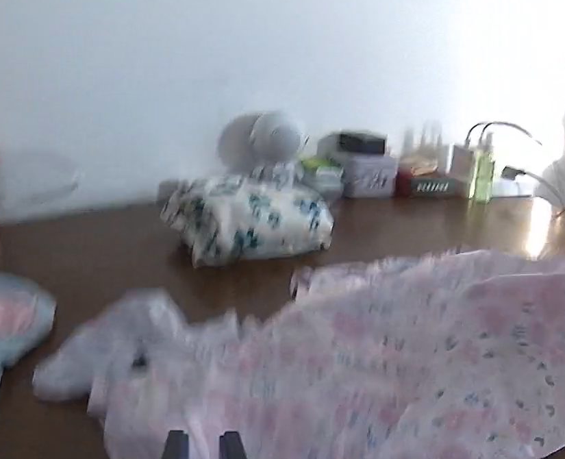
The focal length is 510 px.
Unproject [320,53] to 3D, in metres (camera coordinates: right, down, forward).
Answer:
(0.070, -0.291, 0.807)

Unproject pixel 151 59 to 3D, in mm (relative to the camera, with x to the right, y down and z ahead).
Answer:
(-181, -253, 697)

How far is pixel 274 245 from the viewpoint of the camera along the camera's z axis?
542 millimetres

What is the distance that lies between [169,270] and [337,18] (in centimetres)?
53.5

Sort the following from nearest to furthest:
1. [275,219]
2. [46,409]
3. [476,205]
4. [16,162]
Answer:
[46,409] < [275,219] < [16,162] < [476,205]

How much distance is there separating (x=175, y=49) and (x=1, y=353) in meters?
0.53

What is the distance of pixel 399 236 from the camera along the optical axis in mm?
652

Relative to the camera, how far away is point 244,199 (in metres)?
0.54

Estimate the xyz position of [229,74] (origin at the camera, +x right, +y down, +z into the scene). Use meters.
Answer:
(-0.075, -0.239, 0.753)

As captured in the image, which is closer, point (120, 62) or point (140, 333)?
point (140, 333)

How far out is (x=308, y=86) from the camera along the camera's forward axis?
81.6 cm

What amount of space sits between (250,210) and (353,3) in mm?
486

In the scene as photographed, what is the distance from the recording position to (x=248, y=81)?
770 mm

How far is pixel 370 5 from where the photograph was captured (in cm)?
81.3

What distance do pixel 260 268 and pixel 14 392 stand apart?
285 millimetres

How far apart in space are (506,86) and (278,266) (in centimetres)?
76.1

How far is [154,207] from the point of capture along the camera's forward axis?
28.20 inches

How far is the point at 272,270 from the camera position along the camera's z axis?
1.717 ft

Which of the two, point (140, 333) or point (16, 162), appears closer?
point (140, 333)

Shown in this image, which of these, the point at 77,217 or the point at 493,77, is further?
the point at 493,77

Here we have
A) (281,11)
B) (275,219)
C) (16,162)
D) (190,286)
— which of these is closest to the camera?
(190,286)

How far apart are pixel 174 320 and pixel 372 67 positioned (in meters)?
0.64

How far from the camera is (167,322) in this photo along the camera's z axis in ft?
1.20
